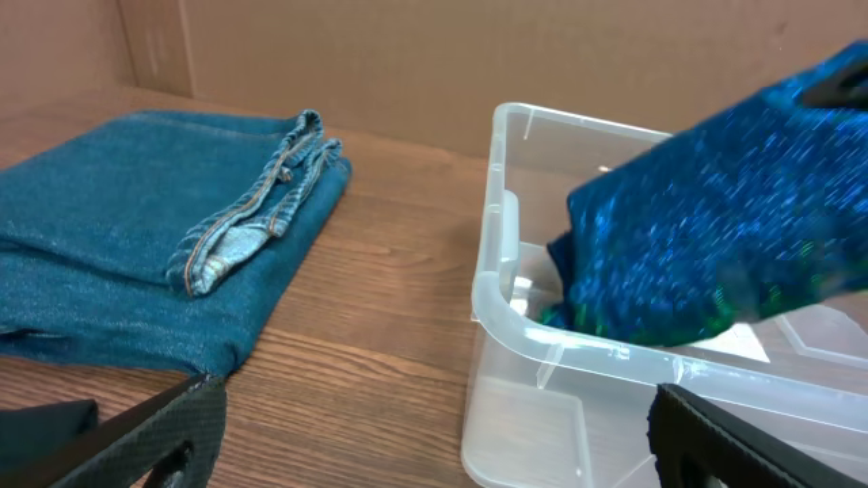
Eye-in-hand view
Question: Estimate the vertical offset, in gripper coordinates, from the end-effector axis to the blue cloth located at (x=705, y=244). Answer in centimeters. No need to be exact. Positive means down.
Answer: 3

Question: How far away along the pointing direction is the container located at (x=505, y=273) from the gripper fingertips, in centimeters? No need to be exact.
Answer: 9

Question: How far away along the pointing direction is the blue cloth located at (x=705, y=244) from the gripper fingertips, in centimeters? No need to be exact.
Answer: 15

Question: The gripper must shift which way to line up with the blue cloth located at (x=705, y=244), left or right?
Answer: right

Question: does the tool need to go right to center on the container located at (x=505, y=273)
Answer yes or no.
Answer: yes

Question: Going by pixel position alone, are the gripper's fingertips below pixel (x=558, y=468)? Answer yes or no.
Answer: no

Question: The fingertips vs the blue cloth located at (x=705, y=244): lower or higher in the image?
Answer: lower

